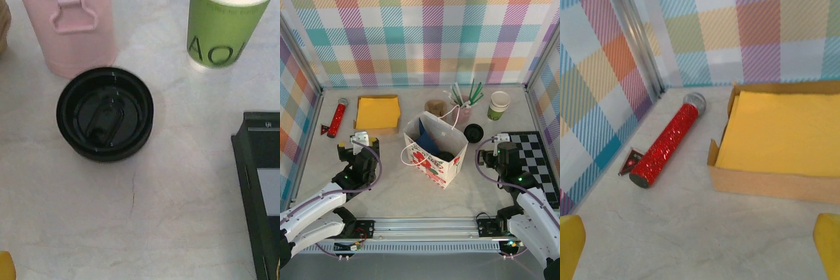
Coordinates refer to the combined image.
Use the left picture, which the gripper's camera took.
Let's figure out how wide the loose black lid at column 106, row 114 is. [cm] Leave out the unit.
9.0
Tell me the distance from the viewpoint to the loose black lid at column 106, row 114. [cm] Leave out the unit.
26.4
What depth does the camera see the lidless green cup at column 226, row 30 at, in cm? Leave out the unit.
26.6
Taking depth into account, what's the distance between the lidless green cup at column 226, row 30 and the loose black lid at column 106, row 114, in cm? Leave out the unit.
14.7
